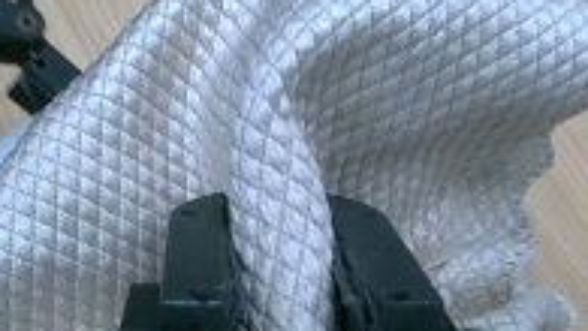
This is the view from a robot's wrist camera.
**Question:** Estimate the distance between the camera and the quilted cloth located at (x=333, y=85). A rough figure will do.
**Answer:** 9 cm.

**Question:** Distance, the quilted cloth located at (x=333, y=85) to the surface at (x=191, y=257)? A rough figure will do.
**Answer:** 3 cm.

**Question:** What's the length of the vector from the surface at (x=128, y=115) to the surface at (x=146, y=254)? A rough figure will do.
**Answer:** 2 cm.

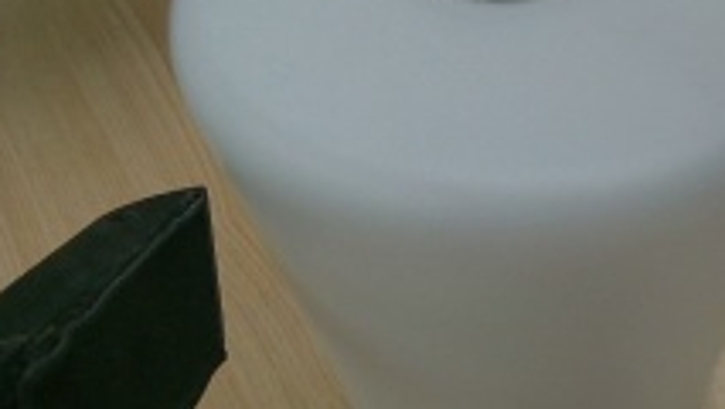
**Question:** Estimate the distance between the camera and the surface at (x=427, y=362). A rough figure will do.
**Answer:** 10 cm.

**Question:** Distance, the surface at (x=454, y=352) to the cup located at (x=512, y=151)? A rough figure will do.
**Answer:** 3 cm.

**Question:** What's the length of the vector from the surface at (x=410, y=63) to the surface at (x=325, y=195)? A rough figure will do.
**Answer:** 2 cm.

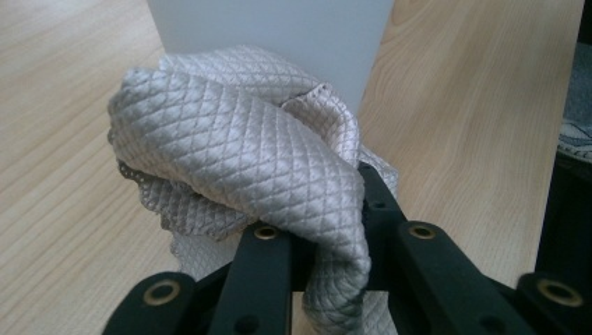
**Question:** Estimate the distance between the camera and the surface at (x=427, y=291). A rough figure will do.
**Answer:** 5 cm.

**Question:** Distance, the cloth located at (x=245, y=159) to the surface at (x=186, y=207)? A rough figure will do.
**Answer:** 3 cm.

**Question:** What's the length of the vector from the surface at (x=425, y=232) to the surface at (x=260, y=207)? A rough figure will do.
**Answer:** 4 cm.

